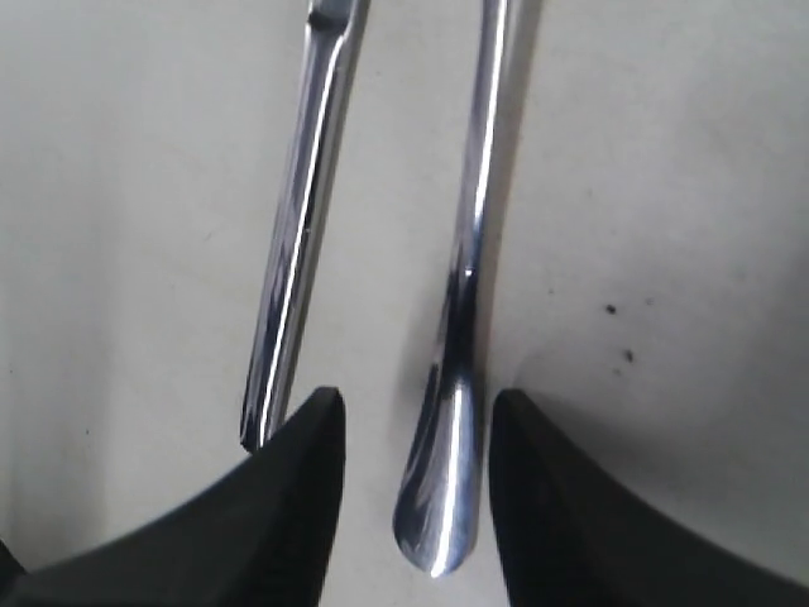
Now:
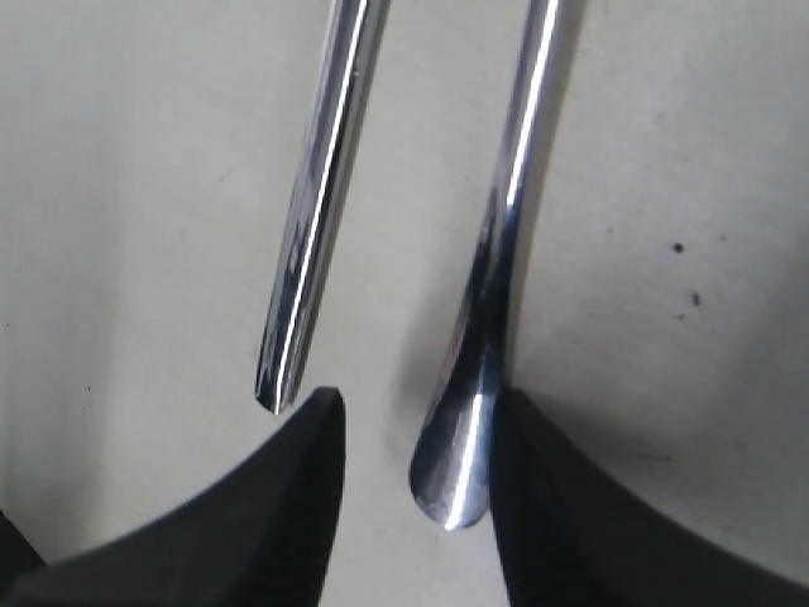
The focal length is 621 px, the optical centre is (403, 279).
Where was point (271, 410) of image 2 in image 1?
hidden
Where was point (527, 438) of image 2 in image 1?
on the gripper
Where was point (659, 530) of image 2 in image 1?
on the gripper
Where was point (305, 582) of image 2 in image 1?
on the gripper
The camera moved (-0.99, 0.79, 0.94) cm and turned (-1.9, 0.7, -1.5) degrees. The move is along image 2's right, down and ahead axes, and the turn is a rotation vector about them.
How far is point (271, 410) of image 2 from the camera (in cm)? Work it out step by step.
Match in image 1: hidden, so can't triangulate
Depth ≈ 15.5 cm
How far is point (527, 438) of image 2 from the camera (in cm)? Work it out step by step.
Match in image 1: it moves with the camera, so can't triangulate
Depth ≈ 9.6 cm
